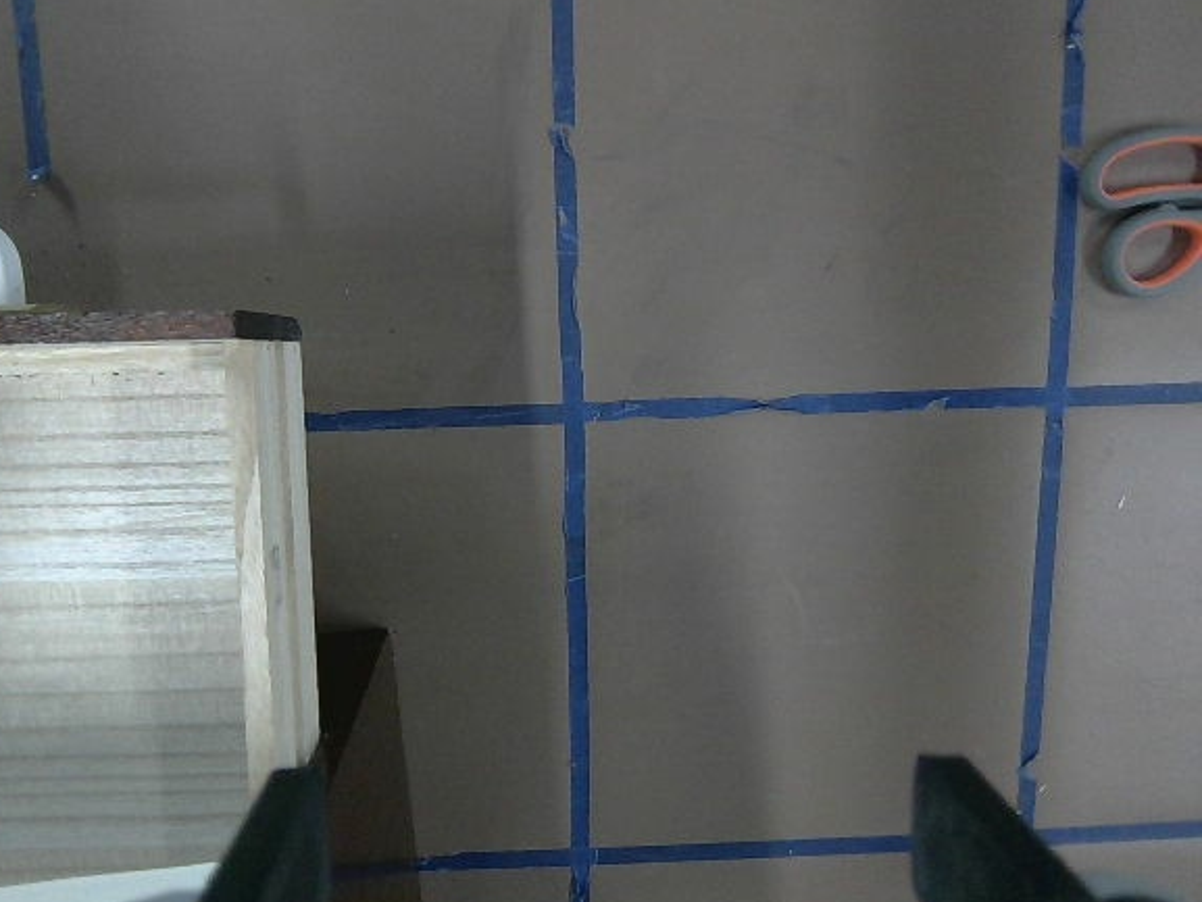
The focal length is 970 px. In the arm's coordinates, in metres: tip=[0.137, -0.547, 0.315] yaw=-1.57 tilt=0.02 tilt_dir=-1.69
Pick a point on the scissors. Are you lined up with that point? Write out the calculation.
Scissors: at (1171, 203)
Where the gripper would land: (553, 476)
Gap right in the picture ≈ 0.298 m
Gap up in the picture ≈ 0.125 m
Picture right, in the arm's axes = (cos(yaw), sin(yaw)) = (cos(-1.57), sin(-1.57)) = (0.001, -1.000)
Picture up, in the arm's axes = (-sin(yaw), cos(yaw)) = (1.000, 0.001)
Move = gap right × picture right + gap up × picture up = 0.298 × (0.001, -1.000) + 0.125 × (1.000, 0.001) = (0.125, -0.298) m
Goal = tip + move = (0.137, -0.547) + (0.125, -0.298) = (0.262, -0.845) m
Length of the move = √(0.125² + (-0.298)²) = 0.323 m
Lined up (within 0.02 m)? 0.323 ≥ 0.02, so no
